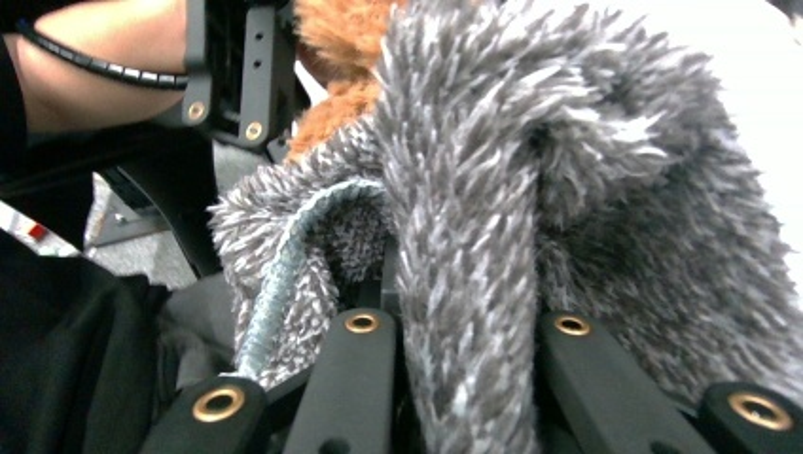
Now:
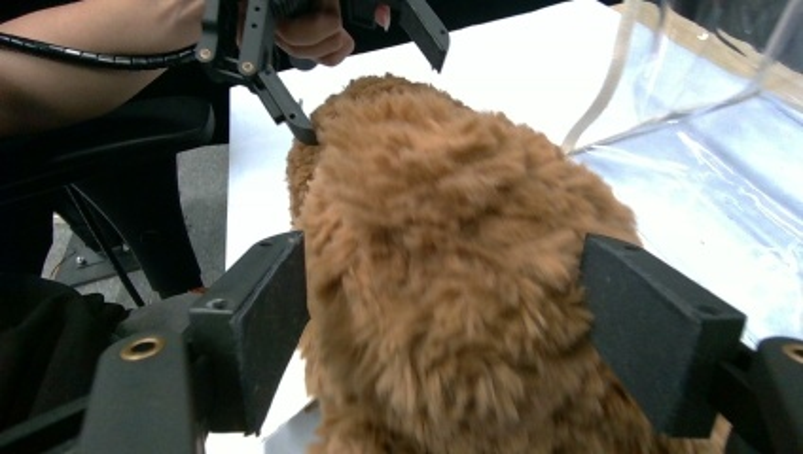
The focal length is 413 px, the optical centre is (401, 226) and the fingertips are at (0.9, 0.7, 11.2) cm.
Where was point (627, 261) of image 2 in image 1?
[685, 393]
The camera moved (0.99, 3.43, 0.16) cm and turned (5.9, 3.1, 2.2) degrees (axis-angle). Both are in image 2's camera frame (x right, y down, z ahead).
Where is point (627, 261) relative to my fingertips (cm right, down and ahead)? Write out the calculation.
Match in image 1: (685, 393)
Lens distortion: small
Without the rotation = (685, 393) rotated by (-5.9, -3.1, -2.2) degrees = (672, 427)
Shift in y = 427 - 261 = 166 px
Pixels from centre = 427 - 226 = 201 px
Depth = (focal length * move down - pixels from centre * move ahead) / shift = (413 * 3.43 - 201 * 0.16) / 166 = (1416.59 - 32.16) / 166 = 1384.43 / 166 = 8.3 cm
Right of the camera = (x - centre x) * depth / focal length = (627 - 401) * 8.3 / 413 = 4.5 cm
Down from the camera = (y - centre y) * depth / focal length = (261 - 226) * 8.3 / 413 = 0.7 cm
Offset = (right, down, depth) - fingertips = (4.5, 0.7, 8.3) - (0.9, 0.7, 11.2) = (3.6, 0.0, -2.9) cm
Between the fingers? maybe
